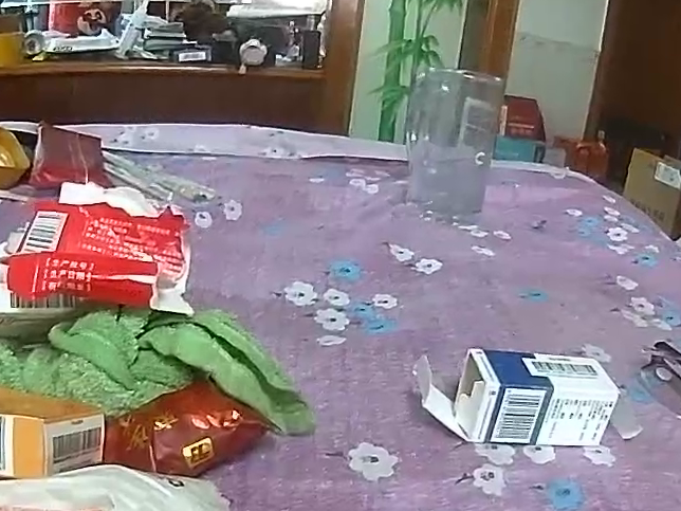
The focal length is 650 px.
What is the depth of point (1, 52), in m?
0.88
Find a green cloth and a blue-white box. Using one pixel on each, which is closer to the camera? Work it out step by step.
Green cloth: at (106, 358), depth ≈ 26.6 cm
Blue-white box: at (512, 397), depth ≈ 30.3 cm
Depths: 26.6 < 30.3
Closer: green cloth
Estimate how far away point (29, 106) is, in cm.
91.2
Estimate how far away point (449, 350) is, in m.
0.40
